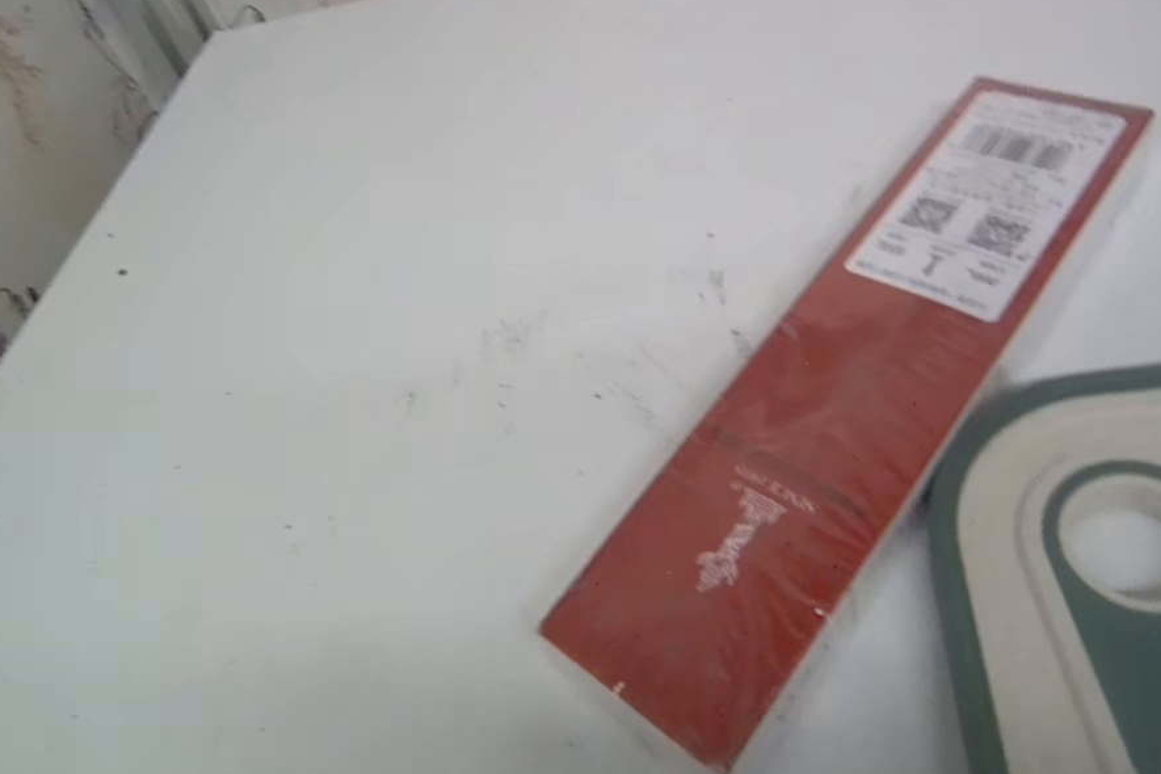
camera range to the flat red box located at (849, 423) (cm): 20.4
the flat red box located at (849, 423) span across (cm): 5.1
